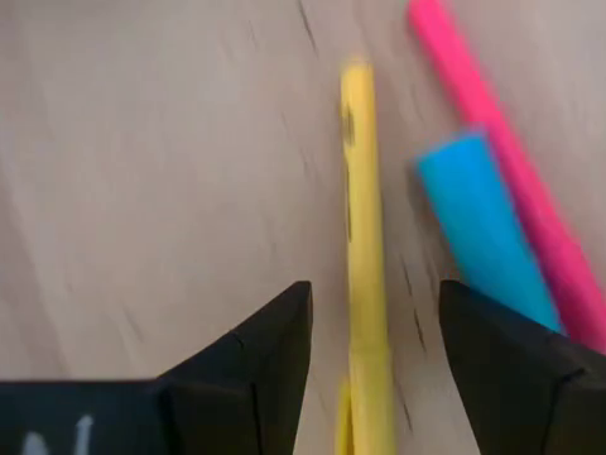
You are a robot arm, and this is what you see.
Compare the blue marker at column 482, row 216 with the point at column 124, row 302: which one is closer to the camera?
The blue marker at column 482, row 216
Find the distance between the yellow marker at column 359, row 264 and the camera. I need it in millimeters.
About 104mm
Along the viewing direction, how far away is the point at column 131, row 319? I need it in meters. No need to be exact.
About 0.12m
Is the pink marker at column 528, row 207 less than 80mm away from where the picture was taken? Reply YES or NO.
NO
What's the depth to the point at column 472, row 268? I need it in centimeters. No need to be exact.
About 10cm
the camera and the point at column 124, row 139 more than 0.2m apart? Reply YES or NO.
NO
